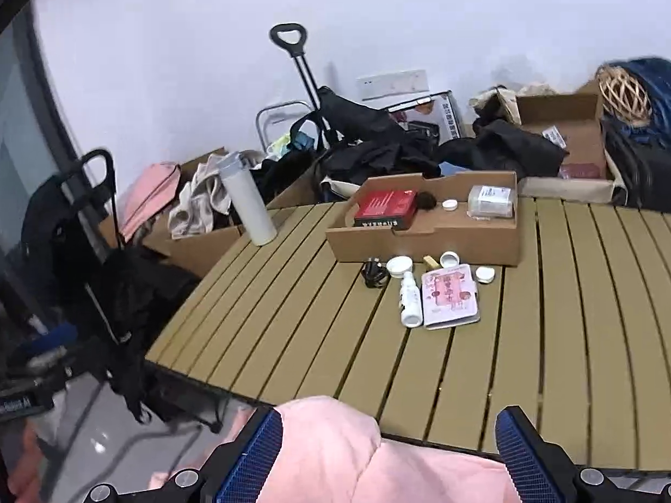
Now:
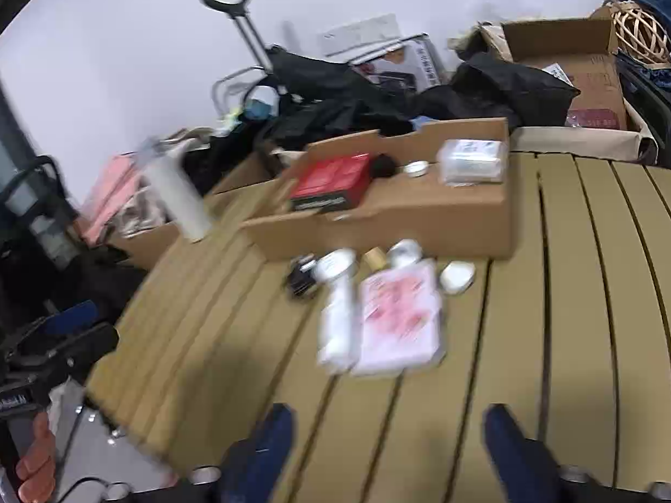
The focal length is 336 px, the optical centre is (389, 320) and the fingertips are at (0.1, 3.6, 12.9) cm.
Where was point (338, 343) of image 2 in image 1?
[413, 308]
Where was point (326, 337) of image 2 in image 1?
[404, 304]
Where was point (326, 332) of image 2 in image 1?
[404, 302]
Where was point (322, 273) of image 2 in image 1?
[391, 269]
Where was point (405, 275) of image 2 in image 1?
[452, 271]
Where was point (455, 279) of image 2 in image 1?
[484, 275]
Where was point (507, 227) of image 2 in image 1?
[516, 246]
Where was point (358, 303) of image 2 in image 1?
[422, 287]
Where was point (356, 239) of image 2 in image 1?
[413, 249]
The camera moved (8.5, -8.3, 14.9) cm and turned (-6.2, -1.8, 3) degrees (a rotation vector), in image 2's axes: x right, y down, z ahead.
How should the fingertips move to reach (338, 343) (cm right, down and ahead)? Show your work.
In image 1: (413, 308)
Lens distortion: small
Without the rotation = (413, 308) rotated by (6.2, 1.8, -3) degrees = (422, 270)
Parallax in x = 422 - 338 = 84 px
Pixels from centre = 422 - 389 = 33 px
Depth = (focal length × move right - pixels from centre × move ahead) / parallax = (336 × 8.5 - 33 × 14.9) / 84 = (2856 - 491.7) / 84 = 2364.3 / 84 = 28.1 cm
Right of the camera = (x - centre x) × depth / focal length = (338 - 389) × 28.1 / 336 = -4.3 cm
Down from the camera = (y - centre y) × depth / focal length = (343 - 320) × 28.1 / 336 = 1.9 cm
Offset = (right, down, depth) - fingertips = (-4.3, 1.9, 28.1) - (0.1, 3.6, 12.9) = (-4.4, -1.7, 15.2) cm
Between the fingers? no
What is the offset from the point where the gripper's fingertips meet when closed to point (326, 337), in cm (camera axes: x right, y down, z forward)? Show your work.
In image 1: (404, 304)
Lens distortion: small
Without the rotation = (404, 304) rotated by (6.2, 1.8, -3) degrees = (413, 266)
Parallax in x = 413 - 326 = 87 px
Pixels from centre = 413 - 389 = 24 px
Depth = (focal length × move right - pixels from centre × move ahead) / parallax = (336 × 8.5 - 24 × 14.9) / 87 = (2856 - 357.6) / 87 = 2498.4 / 87 = 28.7 cm
Right of the camera = (x - centre x) × depth / focal length = (326 - 389) × 28.7 / 336 = -5.4 cm
Down from the camera = (y - centre y) × depth / focal length = (337 - 320) × 28.7 / 336 = 1.5 cm
Offset = (right, down, depth) - fingertips = (-5.4, 1.5, 28.7) - (0.1, 3.6, 12.9) = (-5.5, -2.1, 15.8) cm
Between the fingers? no
